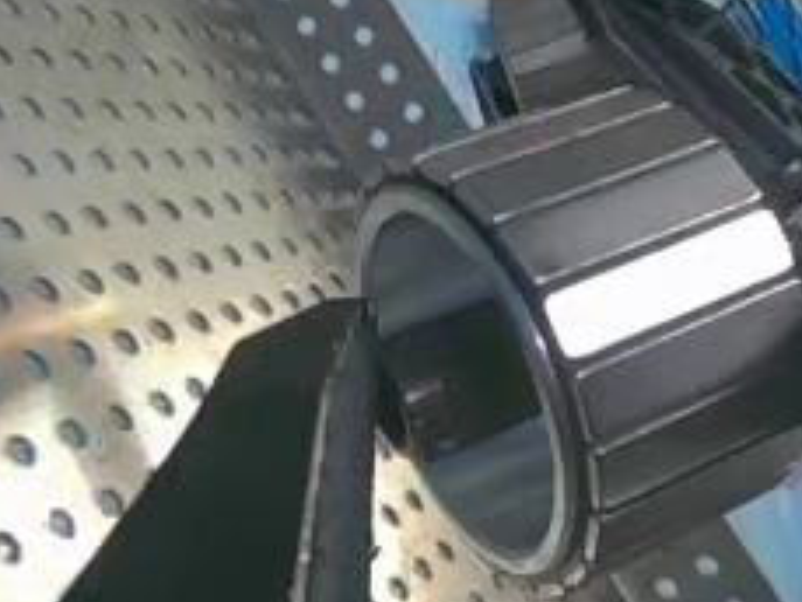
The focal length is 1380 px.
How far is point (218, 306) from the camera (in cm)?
31.2
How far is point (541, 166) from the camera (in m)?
0.103
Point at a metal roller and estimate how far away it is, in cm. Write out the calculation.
Pixel: (583, 288)
Edges: (487, 132), (684, 527)
Size in pixels = sqrt((684 - 487)^2 + (527 - 132)^2) = 441 px
Physical size: about 3.3 cm
Depth = focal length * physical size / size in pixels = 1380 * 3.3 / 441 = 10.3 cm
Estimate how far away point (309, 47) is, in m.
0.421
